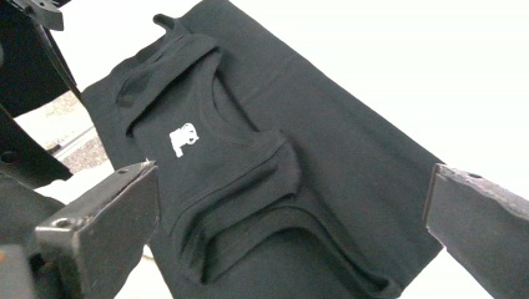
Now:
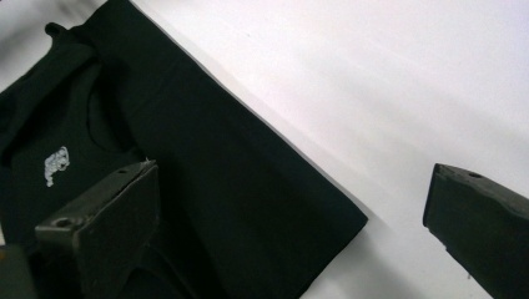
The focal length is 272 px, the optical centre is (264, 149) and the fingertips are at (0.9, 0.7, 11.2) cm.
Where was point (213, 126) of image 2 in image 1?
[334, 116]
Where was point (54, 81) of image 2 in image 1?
[183, 65]
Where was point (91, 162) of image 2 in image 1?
[227, 138]
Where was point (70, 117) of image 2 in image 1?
[193, 98]
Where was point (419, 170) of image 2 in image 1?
out of view
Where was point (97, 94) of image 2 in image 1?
[218, 79]
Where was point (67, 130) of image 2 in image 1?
[191, 109]
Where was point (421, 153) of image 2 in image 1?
out of view
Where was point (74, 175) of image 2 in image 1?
[205, 148]
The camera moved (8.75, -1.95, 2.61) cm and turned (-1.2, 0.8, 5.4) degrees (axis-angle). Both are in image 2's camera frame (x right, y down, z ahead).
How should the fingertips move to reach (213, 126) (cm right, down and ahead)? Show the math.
In image 1: (334, 116)
Lens distortion: small
With the camera's turn undone = (334, 116) rotated by (1.2, -0.8, -5.4) degrees = (326, 104)
Parallax in x = 326 − 213 = 113 px
Pixels from centre = 326 − 264 = 62 px
Depth = (focal length × move right − pixels from centre × move ahead) ÷ parallax = (272 × 8.75 − 62 × 2.61) ÷ 113 = (2380 − 161.82) ÷ 113 = 2218.18 ÷ 113 = 19.6 cm
Right of the camera = (x − centre x) × depth ÷ focal length = (213 − 264) × 19.6 ÷ 272 = -3.7 cm
Down from the camera = (y − centre y) × depth ÷ focal length = (126 − 149) × 19.6 ÷ 272 = -1.7 cm
From the fingertips = (right, down, depth) − fingertips = (-3.7, -1.7, 19.6) − (0.9, 0.7, 11.2) = (-4.6, -2.4, 8.4) cm
Would the fingertips close on that exact spot? no
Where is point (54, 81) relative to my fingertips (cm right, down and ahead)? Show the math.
In image 1: (183, 65)
Lens distortion: small
With the camera's turn undone = (183, 65) rotated by (1.2, -0.8, -5.4) degrees = (170, 67)
Parallax in x = 170 − 54 = 116 px
Pixels from centre = 170 − 264 = -94 px
Depth = (focal length × move right − pixels from centre × move ahead) ÷ parallax = (272 × 8.75 − (-94) × 2.61) ÷ 116 = (2380 − (-245.34)) ÷ 116 = 2625.34 ÷ 116 = 22.6 cm
Right of the camera ≈ -17.6 cm
Down from the camera ≈ -5.7 cm
From the fingertips = (right, down, depth) − fingertips = (-17.6, -5.7, 22.6) − (0.9, 0.7, 11.2) = (-18.5, -6.4, 11.4) cm
Would the fingertips close on that exact spot? no
